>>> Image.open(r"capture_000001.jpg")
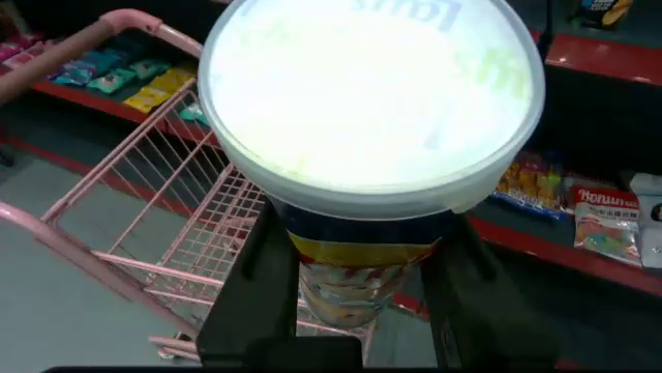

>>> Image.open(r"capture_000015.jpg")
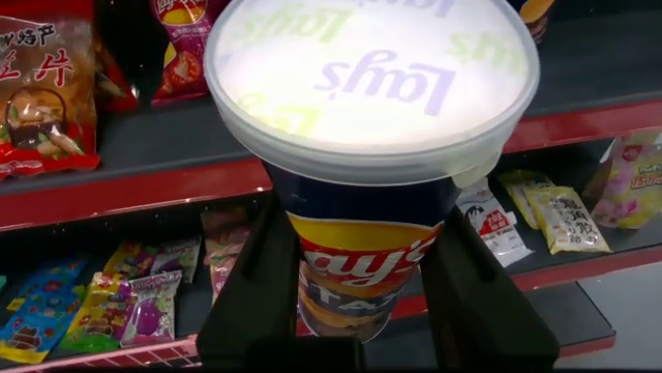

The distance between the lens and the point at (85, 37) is 0.446 m.
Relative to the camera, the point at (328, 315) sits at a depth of 0.114 m.
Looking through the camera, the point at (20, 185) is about 0.376 m away.
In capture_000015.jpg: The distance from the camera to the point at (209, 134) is 0.416 m.
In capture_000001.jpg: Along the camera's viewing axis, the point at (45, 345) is 1.091 m out.
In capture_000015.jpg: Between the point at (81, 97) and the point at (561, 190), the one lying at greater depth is the point at (561, 190).
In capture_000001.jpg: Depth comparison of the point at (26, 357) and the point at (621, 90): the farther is the point at (26, 357).
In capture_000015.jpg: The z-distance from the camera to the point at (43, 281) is 0.760 m.
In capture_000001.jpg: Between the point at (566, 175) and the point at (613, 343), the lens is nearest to the point at (566, 175).
